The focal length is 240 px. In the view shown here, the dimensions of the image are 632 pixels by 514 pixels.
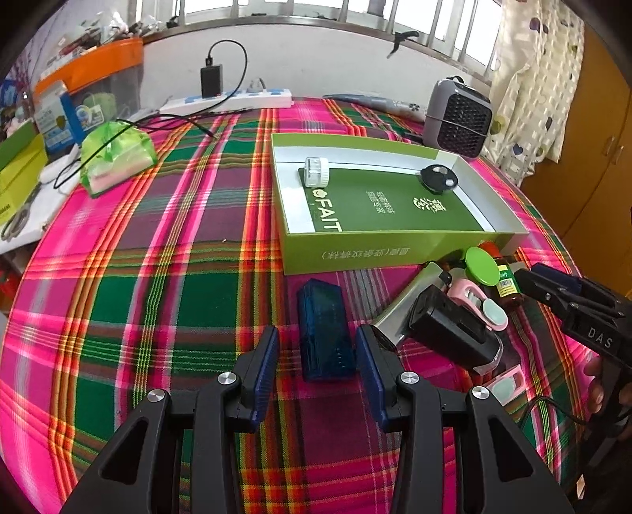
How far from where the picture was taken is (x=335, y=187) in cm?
21.4

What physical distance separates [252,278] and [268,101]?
374 mm

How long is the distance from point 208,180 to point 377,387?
218mm

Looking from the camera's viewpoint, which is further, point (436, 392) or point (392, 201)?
point (392, 201)

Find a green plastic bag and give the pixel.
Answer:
[115,156]

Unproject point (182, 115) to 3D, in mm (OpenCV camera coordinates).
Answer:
(-241, -279, 330)

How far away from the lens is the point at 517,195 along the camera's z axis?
1.038 feet

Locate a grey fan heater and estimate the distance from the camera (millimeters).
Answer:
(458,116), 267 millimeters

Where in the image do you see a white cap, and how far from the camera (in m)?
(316, 171), 0.192 m

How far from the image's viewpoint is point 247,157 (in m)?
0.236

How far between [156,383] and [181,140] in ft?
0.995

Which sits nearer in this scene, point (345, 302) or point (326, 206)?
point (345, 302)

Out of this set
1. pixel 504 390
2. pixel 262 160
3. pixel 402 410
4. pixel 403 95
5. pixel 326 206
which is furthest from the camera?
pixel 403 95

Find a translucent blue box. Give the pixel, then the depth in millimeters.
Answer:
(324, 328), 121 millimeters

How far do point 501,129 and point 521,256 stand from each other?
1.856ft

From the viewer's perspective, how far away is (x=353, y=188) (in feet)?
0.710

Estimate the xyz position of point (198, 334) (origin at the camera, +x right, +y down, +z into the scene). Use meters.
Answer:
(-0.065, 0.036, 0.121)

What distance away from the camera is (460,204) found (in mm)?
237

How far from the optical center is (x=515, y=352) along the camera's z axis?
0.432ft

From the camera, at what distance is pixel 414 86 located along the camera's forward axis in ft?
1.768

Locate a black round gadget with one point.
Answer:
[439,178]

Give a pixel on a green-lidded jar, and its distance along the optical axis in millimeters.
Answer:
(481, 266), 140 millimeters

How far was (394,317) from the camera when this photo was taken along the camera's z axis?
132 mm
